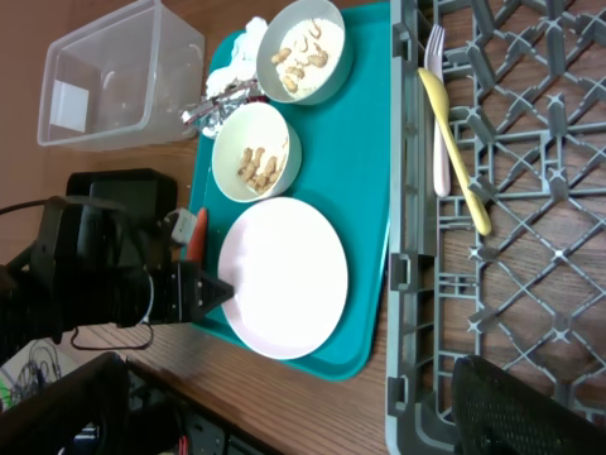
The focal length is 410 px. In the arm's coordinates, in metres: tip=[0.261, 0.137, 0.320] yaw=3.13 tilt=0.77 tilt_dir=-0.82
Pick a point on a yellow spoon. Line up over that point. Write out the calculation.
Yellow spoon: at (437, 94)
Going straight down, the gripper lands at: (492, 297)
Gap right in the picture ≈ -0.030 m
Gap up in the picture ≈ 0.176 m
Picture right, in the arm's axes = (cos(yaw), sin(yaw)) = (cos(3.13), sin(3.13)) = (-1.000, 0.012)
Picture up, in the arm's axes = (-sin(yaw), cos(yaw)) = (-0.012, -1.000)
Move = gap right × picture right + gap up × picture up = -0.030 × (-1.000, 0.012) + 0.176 × (-0.012, -1.000) = (0.028, -0.176) m
New position = tip + move = (0.261, 0.137) + (0.028, -0.176) = (0.289, -0.039) m
Length of the move = √(0.028² + (-0.176)²) = 0.178 m
Already lined up (within 0.02 m)? 0.178 ≥ 0.02, so no
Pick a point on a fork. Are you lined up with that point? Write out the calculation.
Fork: at (434, 48)
Going straight down, the gripper lands at: (492, 297)
Gap right in the picture ≈ -0.036 m
Gap up in the picture ≈ 0.230 m
Picture right, in the arm's axes = (cos(yaw), sin(yaw)) = (cos(3.13), sin(3.13)) = (-1.000, 0.012)
Picture up, in the arm's axes = (-sin(yaw), cos(yaw)) = (-0.012, -1.000)
Move = gap right × picture right + gap up × picture up = -0.036 × (-1.000, 0.012) + 0.230 × (-0.012, -1.000) = (0.033, -0.230) m
New position = tip + move = (0.261, 0.137) + (0.033, -0.230) = (0.294, -0.093) m
Length of the move = √(0.033² + (-0.230)²) = 0.232 m
Lined up (within 0.02 m)? 0.232 ≥ 0.02, so no
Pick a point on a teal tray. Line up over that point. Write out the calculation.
Teal tray: at (341, 127)
Going straight down, the gripper lands at: (492, 297)
Gap right in the picture ≈ -0.153 m
Gap up in the picture ≈ 0.187 m
Picture right, in the arm's axes = (cos(yaw), sin(yaw)) = (cos(3.13), sin(3.13)) = (-1.000, 0.012)
Picture up, in the arm's axes = (-sin(yaw), cos(yaw)) = (-0.012, -1.000)
Move = gap right × picture right + gap up × picture up = -0.153 × (-1.000, 0.012) + 0.187 × (-0.012, -1.000) = (0.151, -0.189) m
New position = tip + move = (0.261, 0.137) + (0.151, -0.189) = (0.412, -0.052) m
Length of the move = √(0.151² + (-0.189)²) = 0.242 m
Already lined up (within 0.02 m)? 0.242 ≥ 0.02, so no
